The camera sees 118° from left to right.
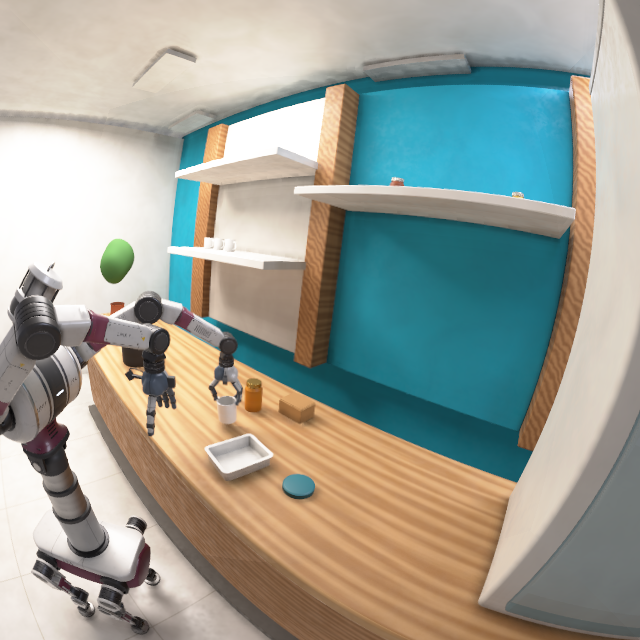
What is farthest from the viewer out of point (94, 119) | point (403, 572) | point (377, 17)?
point (94, 119)

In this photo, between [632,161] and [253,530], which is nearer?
[632,161]

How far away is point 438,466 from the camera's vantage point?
3.510 feet

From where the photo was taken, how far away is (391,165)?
1620 millimetres

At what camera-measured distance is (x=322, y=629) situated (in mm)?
735

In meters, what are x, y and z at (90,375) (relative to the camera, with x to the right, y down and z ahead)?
(-2.082, 0.503, 2.261)

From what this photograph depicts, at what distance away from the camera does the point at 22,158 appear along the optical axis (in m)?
1.846

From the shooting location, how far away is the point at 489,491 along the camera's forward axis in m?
0.911

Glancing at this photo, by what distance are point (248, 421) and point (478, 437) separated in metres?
1.383

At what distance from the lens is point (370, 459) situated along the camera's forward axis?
110.1cm

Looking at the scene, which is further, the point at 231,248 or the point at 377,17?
the point at 231,248

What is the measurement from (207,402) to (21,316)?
1044mm

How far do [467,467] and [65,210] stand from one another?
4.073 metres

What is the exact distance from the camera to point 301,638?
84.3cm

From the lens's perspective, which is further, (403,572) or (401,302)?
(401,302)

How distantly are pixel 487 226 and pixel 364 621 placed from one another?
163.4 cm

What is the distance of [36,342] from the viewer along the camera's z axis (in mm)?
401

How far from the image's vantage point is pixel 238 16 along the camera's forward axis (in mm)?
1118

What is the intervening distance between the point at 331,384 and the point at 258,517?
1584 mm

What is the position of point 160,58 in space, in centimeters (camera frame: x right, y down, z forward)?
(-110.3, -180.8, 140.9)

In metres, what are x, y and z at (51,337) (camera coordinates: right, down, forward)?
(-0.498, 0.032, 0.426)

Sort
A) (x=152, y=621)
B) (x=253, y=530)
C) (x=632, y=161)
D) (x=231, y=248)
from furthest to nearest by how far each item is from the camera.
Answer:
1. (x=231, y=248)
2. (x=152, y=621)
3. (x=253, y=530)
4. (x=632, y=161)

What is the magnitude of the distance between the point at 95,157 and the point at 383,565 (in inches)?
162.86
